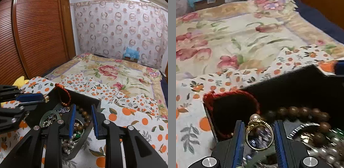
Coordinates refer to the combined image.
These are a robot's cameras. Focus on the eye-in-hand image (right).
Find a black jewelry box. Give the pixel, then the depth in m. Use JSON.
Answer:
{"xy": [324, 85], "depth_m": 0.197}

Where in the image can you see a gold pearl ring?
(257, 131)

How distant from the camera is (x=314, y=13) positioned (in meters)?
1.136

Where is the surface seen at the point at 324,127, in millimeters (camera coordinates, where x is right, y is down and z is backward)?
(68, 46, -186)

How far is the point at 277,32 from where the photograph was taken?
3.132 ft

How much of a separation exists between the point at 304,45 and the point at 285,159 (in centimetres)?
81.2

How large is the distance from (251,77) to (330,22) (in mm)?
685

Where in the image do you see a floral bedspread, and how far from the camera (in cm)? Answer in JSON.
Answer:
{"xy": [205, 42], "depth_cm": 90.7}

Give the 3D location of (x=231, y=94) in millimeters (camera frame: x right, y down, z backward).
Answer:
(-27, 10, -177)

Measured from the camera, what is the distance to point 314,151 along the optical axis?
0.164 meters

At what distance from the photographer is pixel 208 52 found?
83.8cm

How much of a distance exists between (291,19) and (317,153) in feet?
3.364

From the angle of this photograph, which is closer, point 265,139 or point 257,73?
point 265,139

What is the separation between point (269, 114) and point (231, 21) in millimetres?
972

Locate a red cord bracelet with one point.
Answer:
(230, 96)

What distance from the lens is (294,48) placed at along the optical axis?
82.6 centimetres

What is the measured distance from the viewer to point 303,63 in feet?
2.380

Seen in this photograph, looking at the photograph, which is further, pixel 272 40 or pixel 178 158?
pixel 272 40

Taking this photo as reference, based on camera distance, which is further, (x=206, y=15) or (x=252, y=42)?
(x=206, y=15)

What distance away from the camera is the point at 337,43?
2.829 feet

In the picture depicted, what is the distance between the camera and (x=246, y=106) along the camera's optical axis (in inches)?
7.57
